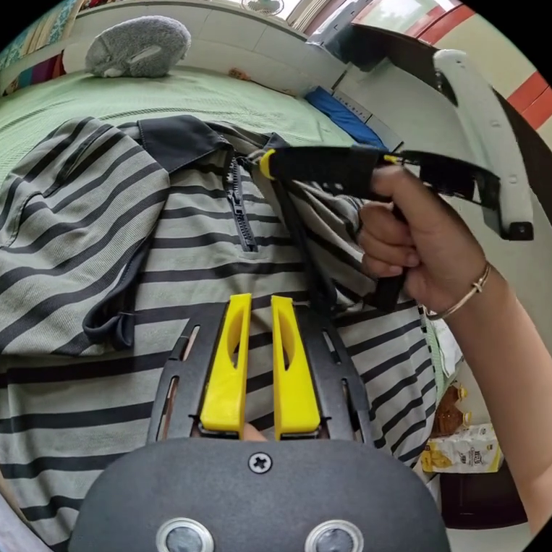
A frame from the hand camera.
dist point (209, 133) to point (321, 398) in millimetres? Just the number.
266

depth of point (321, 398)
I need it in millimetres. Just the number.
65

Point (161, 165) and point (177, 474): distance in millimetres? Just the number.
243

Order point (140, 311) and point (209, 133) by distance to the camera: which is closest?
point (140, 311)

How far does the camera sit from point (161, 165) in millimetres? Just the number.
179

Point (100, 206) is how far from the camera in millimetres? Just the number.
139

